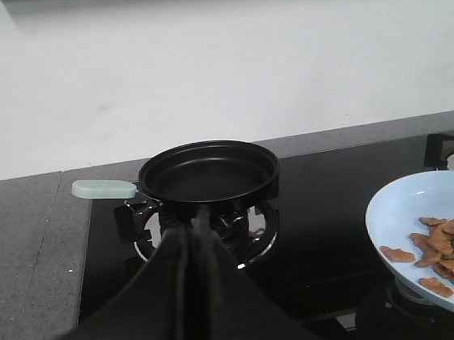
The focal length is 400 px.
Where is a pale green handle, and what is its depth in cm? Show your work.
Pixel: (83, 189)
Opposite edges: (71, 189), (136, 189)
Size in the image = 136 - 71 = 65 px
Physical size ≈ 6.4 cm
Depth = focal length · physical size / size in the image = 400 · 6.4 / 65 = 39.4 cm
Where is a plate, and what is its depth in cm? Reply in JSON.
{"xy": [424, 194], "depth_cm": 43.1}
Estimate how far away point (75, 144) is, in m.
0.70
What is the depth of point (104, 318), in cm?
6.9
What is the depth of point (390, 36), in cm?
72.6
